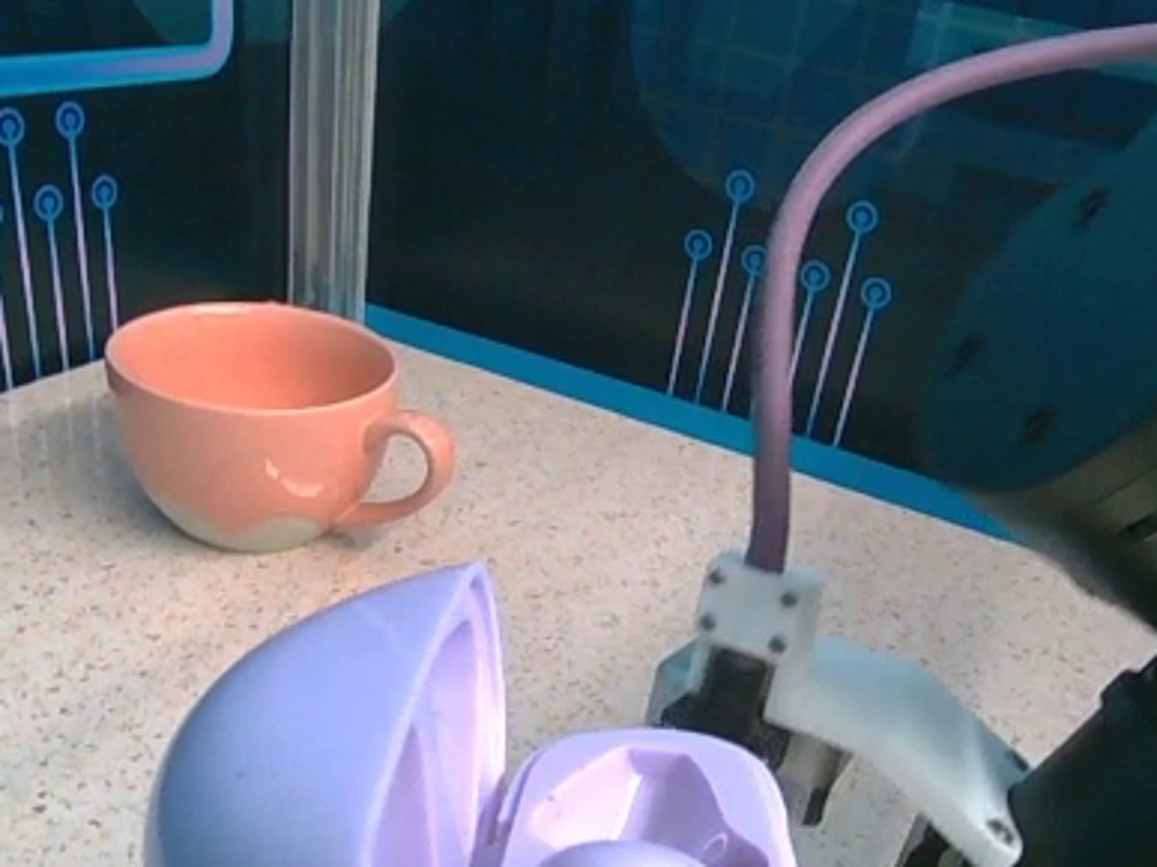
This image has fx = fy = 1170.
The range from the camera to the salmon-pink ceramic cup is 43.4 cm.
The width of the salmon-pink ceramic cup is 11.1 cm.
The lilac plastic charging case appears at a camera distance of 5.3 cm.
